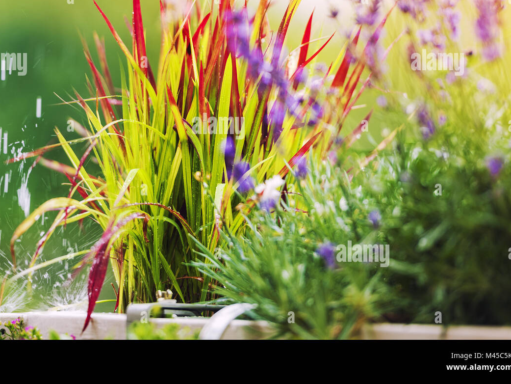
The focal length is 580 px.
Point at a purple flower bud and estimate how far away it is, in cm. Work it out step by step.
Pixel: (228, 153)
Edge pixels: (228, 135), (229, 176)
Size in the image = sqrt((229 - 228)^2 + (176 - 135)^2) = 41 px
Actual size ≈ 4.8 cm
Depth = focal length * actual size / size in the image = 580 * 4.8 / 41 = 67.9 cm
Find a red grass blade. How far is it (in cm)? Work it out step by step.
Pixel: (101, 262)
Edge pixels: (81, 332), (133, 213)
Size in the image = sqrt((133 - 81)^2 + (332 - 213)^2) = 130 px
Actual size ≈ 14.0 cm
Depth = focal length * actual size / size in the image = 580 * 14.0 / 130 = 62.5 cm
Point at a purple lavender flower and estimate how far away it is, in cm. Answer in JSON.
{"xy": [488, 5], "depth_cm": 56.6}
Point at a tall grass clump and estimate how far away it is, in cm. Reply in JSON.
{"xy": [196, 134], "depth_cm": 68.6}
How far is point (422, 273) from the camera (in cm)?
52.0
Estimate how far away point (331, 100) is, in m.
0.665
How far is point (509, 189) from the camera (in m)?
0.519
